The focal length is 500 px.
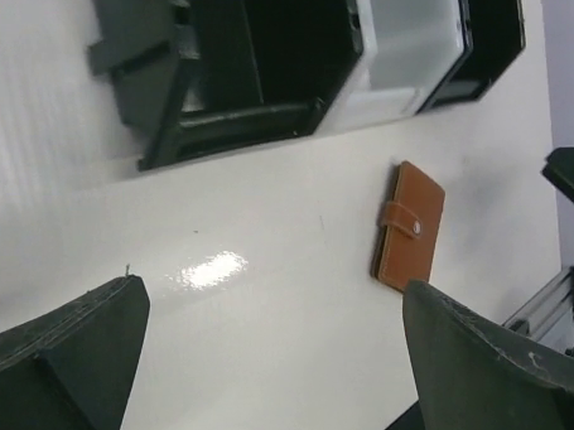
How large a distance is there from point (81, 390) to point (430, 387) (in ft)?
0.257

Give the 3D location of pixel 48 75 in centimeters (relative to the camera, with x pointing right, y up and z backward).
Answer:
(-11.1, 6.5, -23.2)

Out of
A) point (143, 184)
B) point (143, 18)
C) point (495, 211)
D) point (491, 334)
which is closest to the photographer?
point (491, 334)

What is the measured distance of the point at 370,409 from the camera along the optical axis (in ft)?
1.332

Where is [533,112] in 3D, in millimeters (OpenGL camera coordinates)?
(329, 137, -664)

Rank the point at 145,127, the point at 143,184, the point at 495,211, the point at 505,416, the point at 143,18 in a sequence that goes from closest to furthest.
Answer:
1. the point at 505,416
2. the point at 143,18
3. the point at 145,127
4. the point at 143,184
5. the point at 495,211

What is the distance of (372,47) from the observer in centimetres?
27.3

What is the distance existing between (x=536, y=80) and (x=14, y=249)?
673 mm

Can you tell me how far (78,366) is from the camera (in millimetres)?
101

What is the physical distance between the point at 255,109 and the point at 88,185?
0.092m

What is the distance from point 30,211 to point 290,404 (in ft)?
0.697

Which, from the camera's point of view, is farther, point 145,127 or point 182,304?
point 182,304

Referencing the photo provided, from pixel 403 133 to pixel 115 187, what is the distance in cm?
26.8

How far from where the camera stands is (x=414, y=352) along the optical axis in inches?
5.18

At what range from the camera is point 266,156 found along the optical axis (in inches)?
12.78

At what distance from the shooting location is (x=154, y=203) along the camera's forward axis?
0.885ft

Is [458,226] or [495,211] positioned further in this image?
[495,211]

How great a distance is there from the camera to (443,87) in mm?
371

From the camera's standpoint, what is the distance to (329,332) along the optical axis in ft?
1.210

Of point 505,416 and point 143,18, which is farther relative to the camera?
point 143,18

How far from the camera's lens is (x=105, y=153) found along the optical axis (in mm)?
251

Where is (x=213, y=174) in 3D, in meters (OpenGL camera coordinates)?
(-0.044, 0.024, -0.296)

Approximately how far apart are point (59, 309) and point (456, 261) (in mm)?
460
